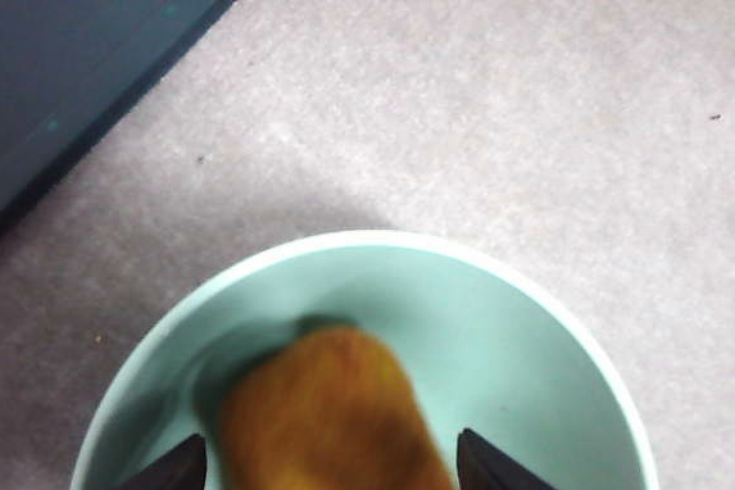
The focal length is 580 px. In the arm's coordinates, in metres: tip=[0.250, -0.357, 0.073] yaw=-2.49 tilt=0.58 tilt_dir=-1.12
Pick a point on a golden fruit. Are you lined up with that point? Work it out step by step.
Golden fruit: pixel (337, 476)
Where the gripper would land: (336, 448)
Offset right in the picture: about 0.001 m
Offset up in the picture: about -0.006 m
Picture right, in the arm's axes = (cos(yaw), sin(yaw)) = (cos(-2.49), sin(-2.49)) = (-0.795, -0.606)
Picture up, in the arm's axes = (-sin(yaw), cos(yaw)) = (0.606, -0.795)
Move = offset right * picture right + offset up * picture up = 0.001 * (-0.795, -0.606) + (-0.006) * (0.606, -0.795) = (-0.004, 0.004) m
New position = tip + move = (0.250, -0.357) + (-0.004, 0.004) = (0.246, -0.353) m
Length of the move = sqrt((-0.004)^2 + 0.004^2) = 0.006 m
Lined up (within 0.02 m)? 0.006 < 0.02, so yes
